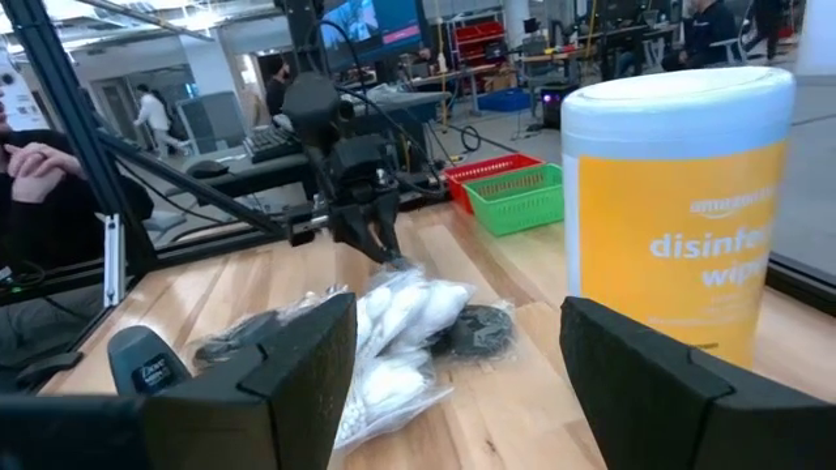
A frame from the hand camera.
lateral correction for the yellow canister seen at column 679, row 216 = right
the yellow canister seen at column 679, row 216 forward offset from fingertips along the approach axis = 9.8 centimeters
